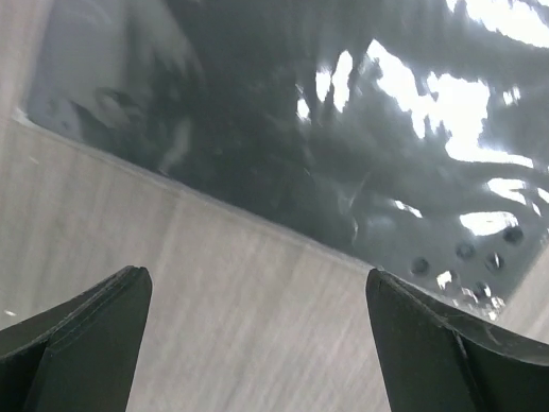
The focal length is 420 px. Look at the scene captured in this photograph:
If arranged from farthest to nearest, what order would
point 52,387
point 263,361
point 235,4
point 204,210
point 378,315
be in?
point 263,361 → point 204,210 → point 235,4 → point 378,315 → point 52,387

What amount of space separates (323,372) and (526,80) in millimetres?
172

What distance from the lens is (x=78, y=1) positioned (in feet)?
0.564

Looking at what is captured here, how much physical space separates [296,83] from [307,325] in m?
0.120

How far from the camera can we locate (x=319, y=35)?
0.582 ft

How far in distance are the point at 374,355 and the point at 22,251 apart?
0.618 ft

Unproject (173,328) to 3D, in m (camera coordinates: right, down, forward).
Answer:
(-0.053, 0.064, 0.215)

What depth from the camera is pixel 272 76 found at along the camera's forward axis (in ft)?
0.596

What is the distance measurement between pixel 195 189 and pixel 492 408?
15.1cm

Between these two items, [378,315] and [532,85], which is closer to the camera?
[378,315]

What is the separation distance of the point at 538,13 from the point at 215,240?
17.1 centimetres

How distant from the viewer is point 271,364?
8.74 inches

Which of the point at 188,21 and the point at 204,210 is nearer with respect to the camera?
the point at 188,21

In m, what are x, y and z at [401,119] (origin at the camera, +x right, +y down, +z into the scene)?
(0.057, -0.038, 0.188)

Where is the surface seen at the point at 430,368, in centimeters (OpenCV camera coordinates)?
(3.5, 3.7, 9.2)

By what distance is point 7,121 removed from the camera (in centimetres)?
18.4

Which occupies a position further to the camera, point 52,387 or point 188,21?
point 188,21

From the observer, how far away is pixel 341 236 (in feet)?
0.663

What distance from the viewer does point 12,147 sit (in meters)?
0.187

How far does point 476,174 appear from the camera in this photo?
0.195m

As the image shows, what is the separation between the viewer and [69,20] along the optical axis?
0.174 m

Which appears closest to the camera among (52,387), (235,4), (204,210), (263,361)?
(52,387)

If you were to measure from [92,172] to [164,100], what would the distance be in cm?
4.8
